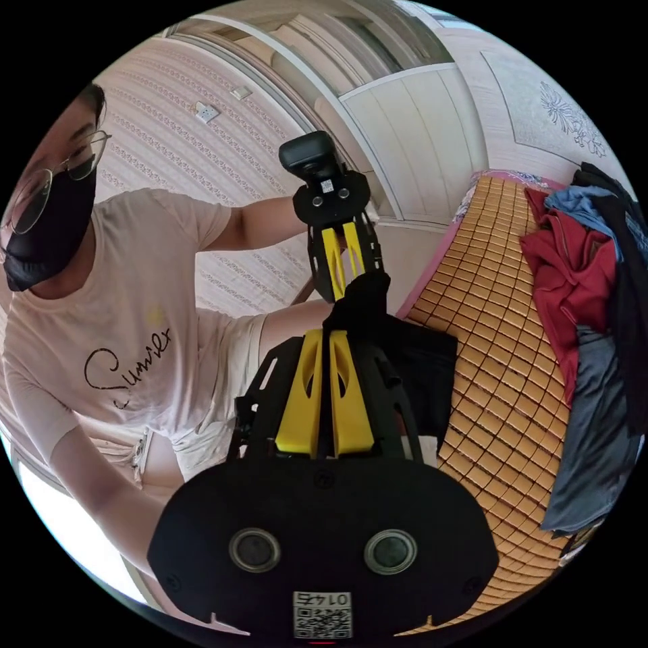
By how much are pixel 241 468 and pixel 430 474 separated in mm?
57

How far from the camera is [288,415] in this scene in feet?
0.223

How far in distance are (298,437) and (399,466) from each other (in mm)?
35

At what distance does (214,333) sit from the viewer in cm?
41.0

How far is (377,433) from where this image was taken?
0.061 meters

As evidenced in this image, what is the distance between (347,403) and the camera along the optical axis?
72mm

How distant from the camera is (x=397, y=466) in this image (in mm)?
46

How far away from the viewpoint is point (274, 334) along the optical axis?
405 mm

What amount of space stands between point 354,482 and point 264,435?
3.5cm

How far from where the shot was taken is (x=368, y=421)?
66 mm

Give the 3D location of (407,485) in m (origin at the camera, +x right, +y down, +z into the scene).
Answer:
(0.023, 0.045, 0.040)

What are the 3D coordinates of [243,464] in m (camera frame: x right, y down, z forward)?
(-0.025, 0.041, 0.046)

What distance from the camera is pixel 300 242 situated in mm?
1244

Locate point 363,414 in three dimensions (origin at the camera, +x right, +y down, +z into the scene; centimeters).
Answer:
(1.5, 3.3, 6.8)

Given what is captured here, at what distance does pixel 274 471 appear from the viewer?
45 millimetres
